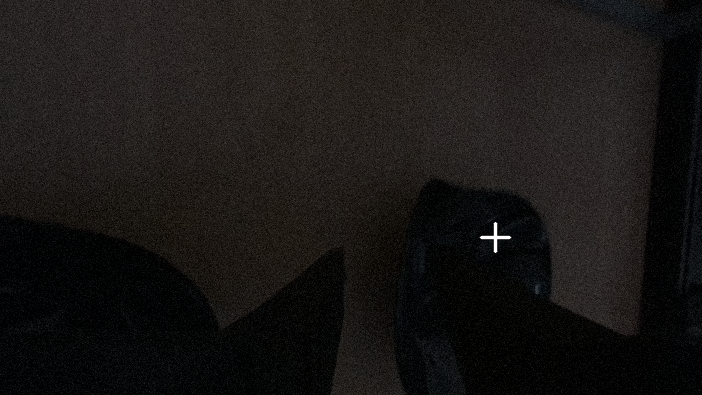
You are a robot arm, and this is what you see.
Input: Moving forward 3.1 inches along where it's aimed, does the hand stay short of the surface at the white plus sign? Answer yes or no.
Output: No.
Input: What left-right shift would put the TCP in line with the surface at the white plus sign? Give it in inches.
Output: Right by 1.8 inches.
